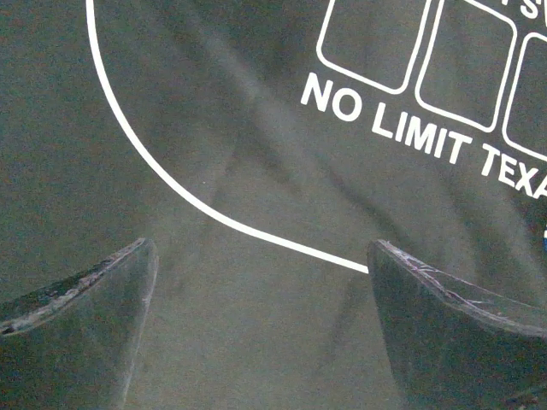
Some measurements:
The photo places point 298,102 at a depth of 0.24 m.
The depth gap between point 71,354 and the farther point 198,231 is 0.14 m.
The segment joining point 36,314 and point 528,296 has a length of 0.32 m.
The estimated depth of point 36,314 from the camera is 0.08 m.
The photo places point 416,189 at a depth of 0.26 m.
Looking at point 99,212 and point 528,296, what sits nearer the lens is point 99,212.
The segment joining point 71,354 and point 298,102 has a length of 0.20 m.
